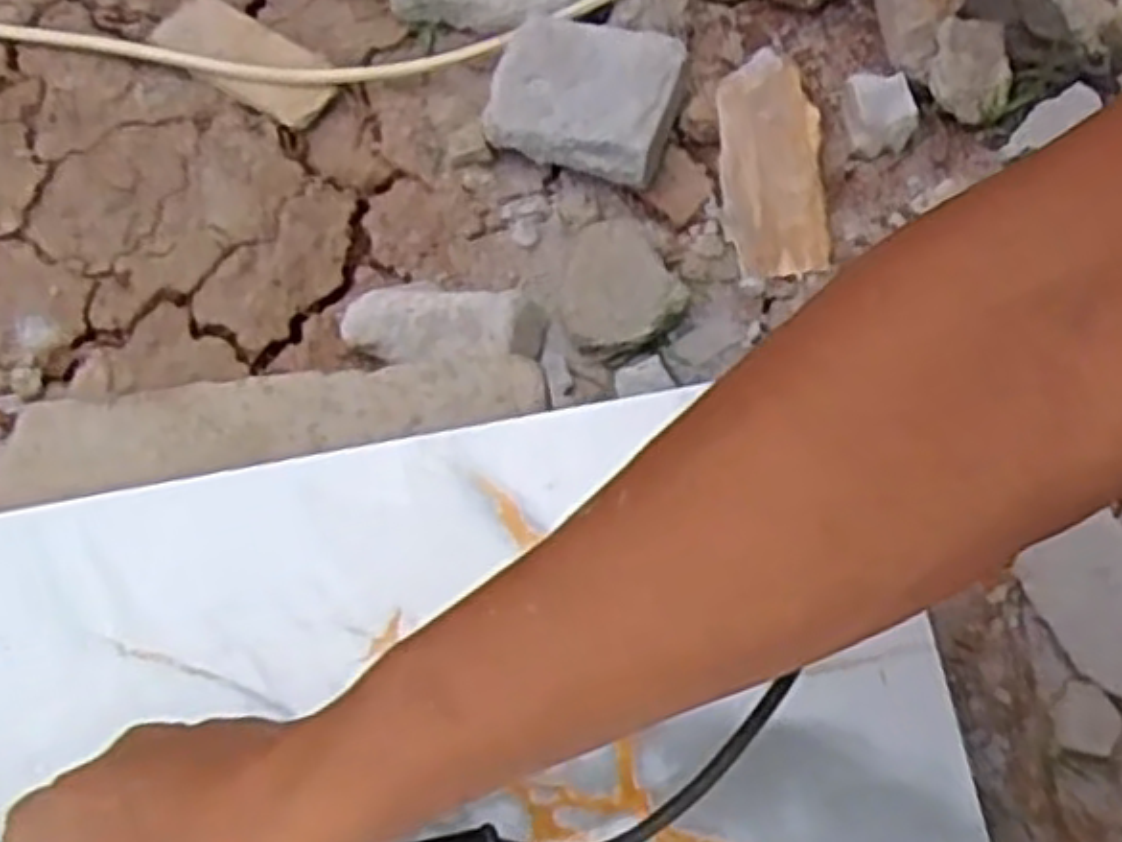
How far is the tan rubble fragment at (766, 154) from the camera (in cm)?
69.8
